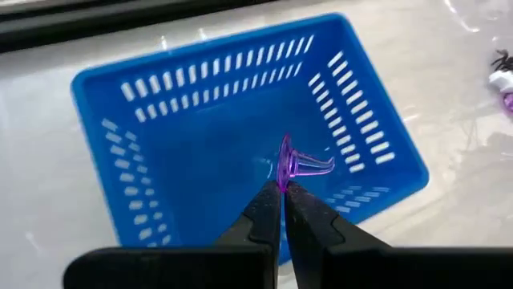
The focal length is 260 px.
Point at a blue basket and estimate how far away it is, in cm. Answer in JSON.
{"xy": [240, 137], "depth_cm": 18.2}
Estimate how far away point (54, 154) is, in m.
0.158
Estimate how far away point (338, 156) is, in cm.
19.1
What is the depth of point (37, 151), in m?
0.157
